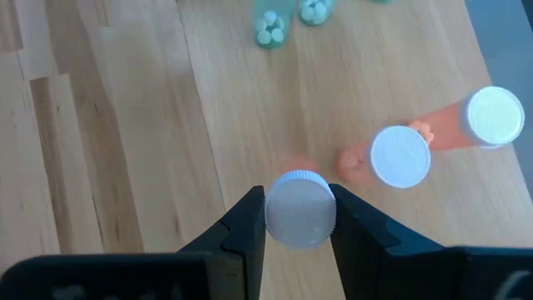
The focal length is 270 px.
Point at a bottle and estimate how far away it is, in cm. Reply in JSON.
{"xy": [265, 21], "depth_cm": 17.0}
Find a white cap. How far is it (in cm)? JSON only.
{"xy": [301, 204], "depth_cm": 9.1}
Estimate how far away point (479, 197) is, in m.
0.179
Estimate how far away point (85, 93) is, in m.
0.313
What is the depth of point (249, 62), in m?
0.177
